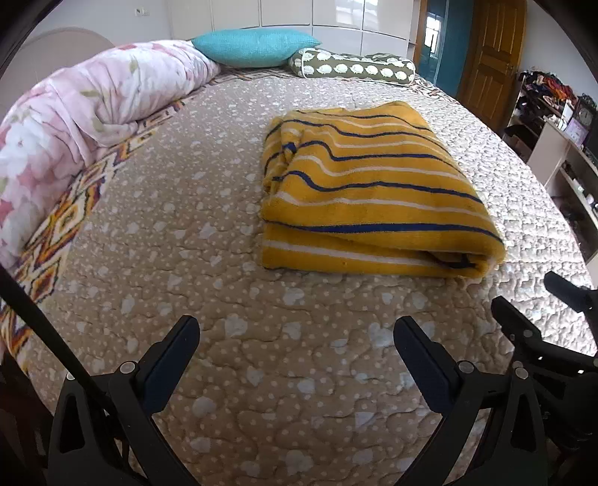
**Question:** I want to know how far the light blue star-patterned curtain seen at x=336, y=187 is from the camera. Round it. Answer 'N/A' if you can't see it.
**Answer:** N/A

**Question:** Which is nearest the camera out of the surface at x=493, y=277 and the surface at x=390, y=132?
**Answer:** The surface at x=493, y=277 is the nearer one.

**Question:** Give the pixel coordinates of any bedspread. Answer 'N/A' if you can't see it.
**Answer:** x=209, y=284

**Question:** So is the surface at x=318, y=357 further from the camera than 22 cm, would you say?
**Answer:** no

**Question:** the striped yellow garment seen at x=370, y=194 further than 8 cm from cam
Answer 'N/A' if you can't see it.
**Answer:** yes

